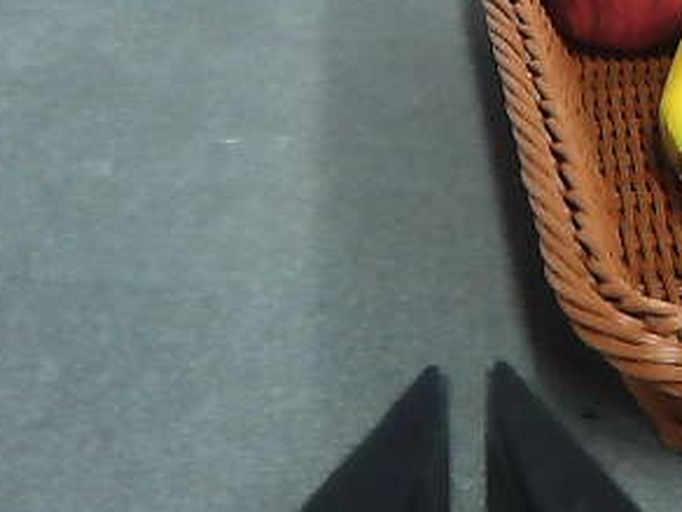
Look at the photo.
[request] Report the depth value at the spot at pixel x=638, y=111.
[reply] Approximately 36.9 cm.
[request] Does the spot at pixel x=643, y=473 or the spot at pixel x=251, y=29 sit farther from the camera?
[reply] The spot at pixel x=251, y=29.
[request] What's nearer the camera in this picture, the spot at pixel x=178, y=232 or the spot at pixel x=381, y=12?
[reply] The spot at pixel x=178, y=232.
[request] What is the true 3D distance from the spot at pixel x=251, y=29 to the spot at pixel x=638, y=111?
[reply] Approximately 16.5 cm.
[request] Find the distance between the spot at pixel x=178, y=232 and the spot at pixel x=643, y=473.
[reply] Approximately 15.7 cm.
